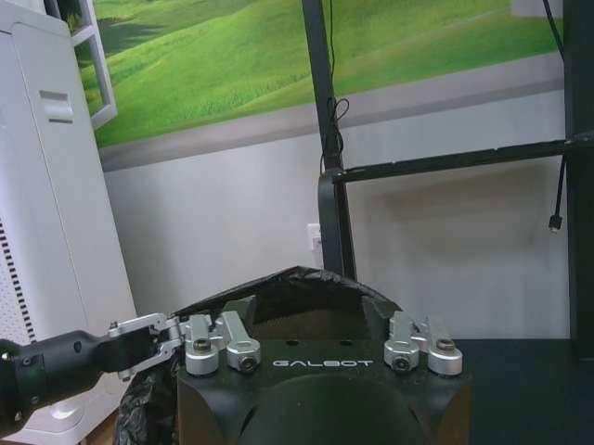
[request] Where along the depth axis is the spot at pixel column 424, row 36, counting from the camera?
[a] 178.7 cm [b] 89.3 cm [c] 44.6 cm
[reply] b
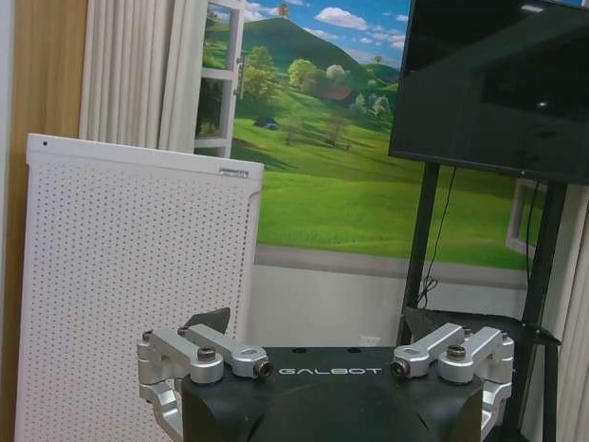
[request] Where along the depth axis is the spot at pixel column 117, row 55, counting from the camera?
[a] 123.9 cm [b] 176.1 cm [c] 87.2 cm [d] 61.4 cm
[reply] a
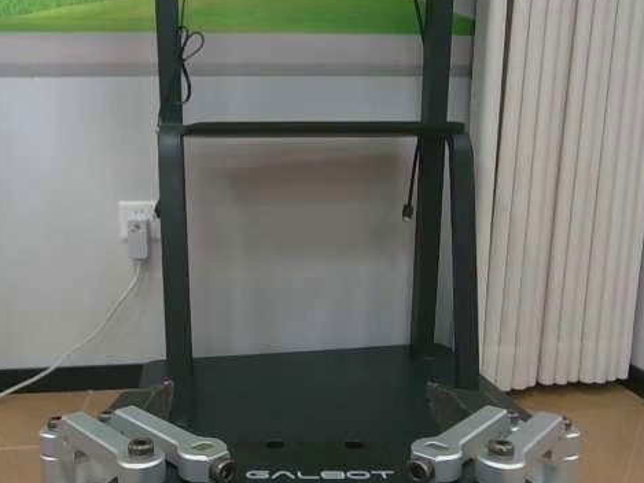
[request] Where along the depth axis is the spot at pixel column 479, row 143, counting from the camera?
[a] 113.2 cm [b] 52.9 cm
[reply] a
